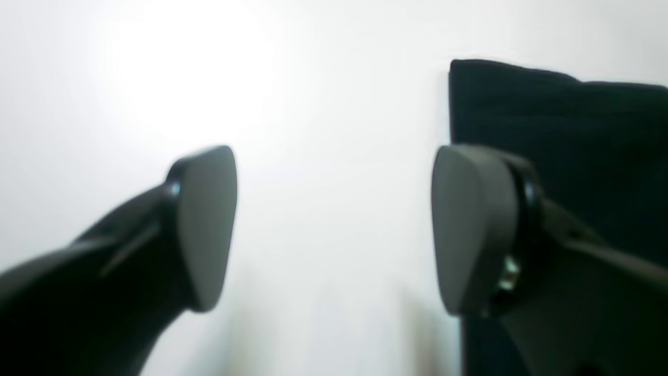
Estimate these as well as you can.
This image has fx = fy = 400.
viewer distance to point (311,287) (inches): 6.6
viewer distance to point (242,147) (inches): 6.8
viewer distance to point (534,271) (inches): 3.0
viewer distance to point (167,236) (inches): 3.1
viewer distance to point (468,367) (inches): 6.7
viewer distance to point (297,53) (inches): 7.4
